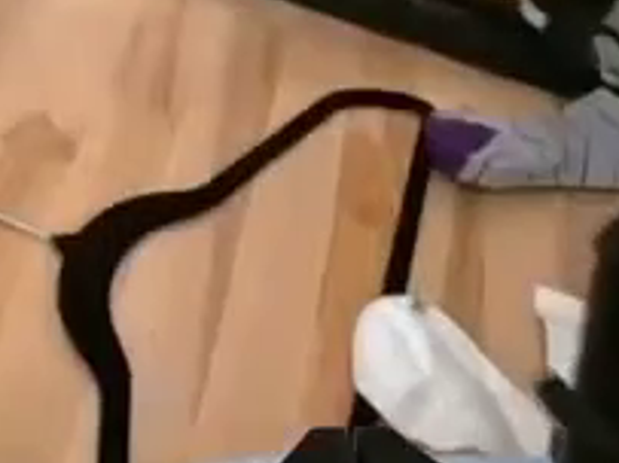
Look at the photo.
Prompt: Give me the range from the camera to the surface at (596, 376). [centimeters] No need to be exact. Just the number.
Response: 27

Prompt: Can you tell how far the surface at (83, 98) is from the camera (centimeters)? No need to be exact. Just the number.
Response: 53

Prompt: As seen in the photo, which lies farther from the camera: the surface at (53, 144) or the surface at (596, 1)?
Response: surface at (596, 1)

